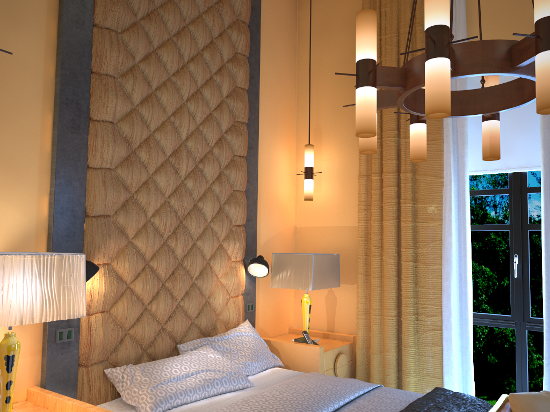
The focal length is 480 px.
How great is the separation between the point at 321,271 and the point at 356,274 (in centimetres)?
55

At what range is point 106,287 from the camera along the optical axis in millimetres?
2871

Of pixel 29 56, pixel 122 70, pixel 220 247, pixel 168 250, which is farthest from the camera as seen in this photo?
pixel 220 247

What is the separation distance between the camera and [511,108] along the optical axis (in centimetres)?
224

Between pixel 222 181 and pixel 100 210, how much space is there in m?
1.14

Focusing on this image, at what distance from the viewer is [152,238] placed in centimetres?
319

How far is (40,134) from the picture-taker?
267 centimetres

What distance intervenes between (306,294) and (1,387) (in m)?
2.53

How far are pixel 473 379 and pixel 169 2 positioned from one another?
3.63 meters

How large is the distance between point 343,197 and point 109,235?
7.70ft

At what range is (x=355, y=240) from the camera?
175 inches

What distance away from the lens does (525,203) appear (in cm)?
387

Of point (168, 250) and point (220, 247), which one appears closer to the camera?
point (168, 250)

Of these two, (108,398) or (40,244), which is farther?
(108,398)

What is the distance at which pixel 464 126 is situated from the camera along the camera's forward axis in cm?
385

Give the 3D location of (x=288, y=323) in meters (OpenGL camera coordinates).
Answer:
(0.13, -1.06, -4.68)

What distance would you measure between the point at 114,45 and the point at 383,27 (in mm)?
2383

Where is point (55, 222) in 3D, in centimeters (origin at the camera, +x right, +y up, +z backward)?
(-123, -4, -268)

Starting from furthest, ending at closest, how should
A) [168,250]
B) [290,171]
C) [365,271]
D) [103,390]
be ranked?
[290,171], [365,271], [168,250], [103,390]

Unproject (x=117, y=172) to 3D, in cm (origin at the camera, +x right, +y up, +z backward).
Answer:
(-99, 28, -301)

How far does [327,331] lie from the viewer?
454 centimetres

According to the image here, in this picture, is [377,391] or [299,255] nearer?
[377,391]

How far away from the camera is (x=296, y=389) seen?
287 centimetres
